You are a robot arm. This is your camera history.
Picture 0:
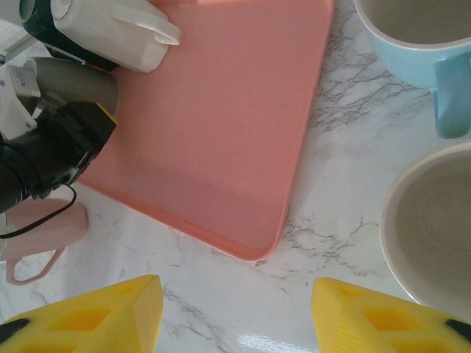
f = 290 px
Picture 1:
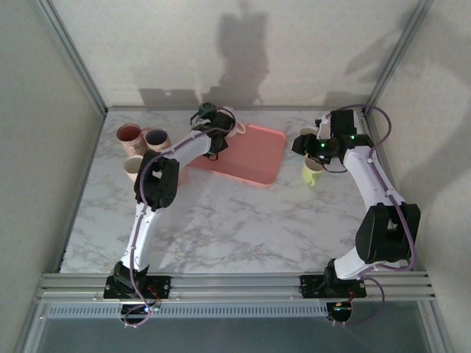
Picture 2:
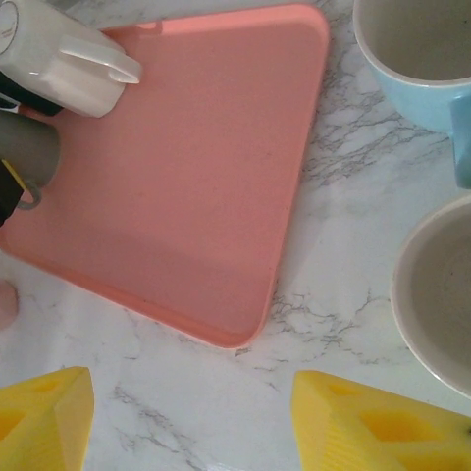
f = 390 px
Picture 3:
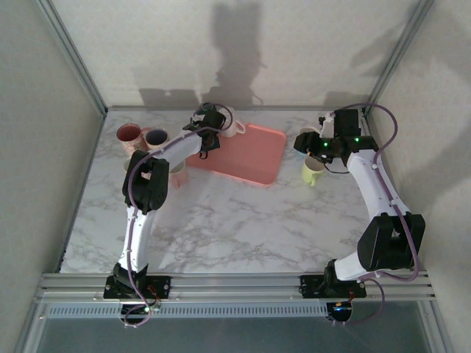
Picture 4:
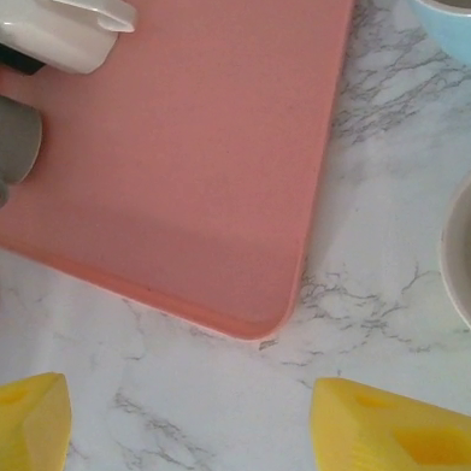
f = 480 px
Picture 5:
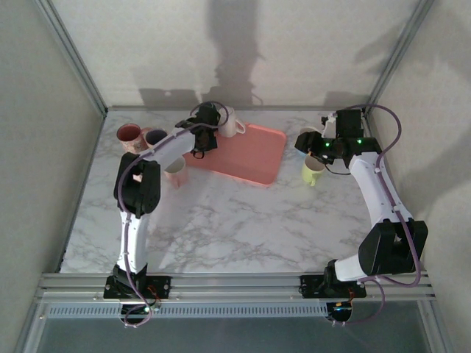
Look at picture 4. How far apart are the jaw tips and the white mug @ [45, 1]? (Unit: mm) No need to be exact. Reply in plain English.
The white mug @ [45, 1] lies roughly 340 millimetres from the fingertips.
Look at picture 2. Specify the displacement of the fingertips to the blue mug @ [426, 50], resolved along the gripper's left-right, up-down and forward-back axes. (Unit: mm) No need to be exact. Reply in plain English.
Seen from the gripper's frame, the fingertips reach the blue mug @ [426, 50] by moving 148 millimetres right, 79 millimetres up and 204 millimetres forward.
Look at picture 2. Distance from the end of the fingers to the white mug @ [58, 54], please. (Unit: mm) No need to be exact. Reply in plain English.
Distance from the claw tips to the white mug @ [58, 54] is estimated at 329 millimetres.
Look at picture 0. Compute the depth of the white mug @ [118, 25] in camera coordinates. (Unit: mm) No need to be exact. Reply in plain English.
As far as I can tell, the white mug @ [118, 25] is 308 millimetres from the camera.
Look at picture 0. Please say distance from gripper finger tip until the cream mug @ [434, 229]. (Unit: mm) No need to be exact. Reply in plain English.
The Euclidean distance from the gripper fingertips to the cream mug @ [434, 229] is 183 millimetres.
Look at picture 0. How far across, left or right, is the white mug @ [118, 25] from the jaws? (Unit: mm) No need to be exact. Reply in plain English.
The arm's lateral step to align the jaws with the white mug @ [118, 25] is 128 millimetres left.
